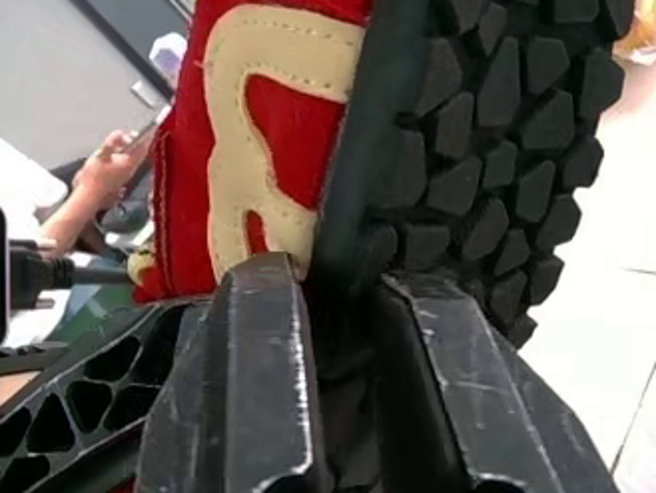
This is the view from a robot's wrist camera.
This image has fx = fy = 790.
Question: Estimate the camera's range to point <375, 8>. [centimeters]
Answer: 10.3 centimeters

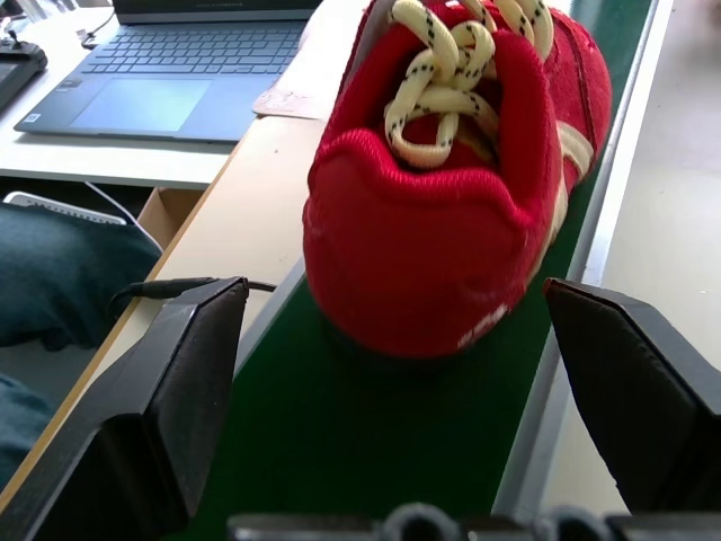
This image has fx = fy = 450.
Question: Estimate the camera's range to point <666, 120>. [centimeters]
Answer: 24.1 centimeters

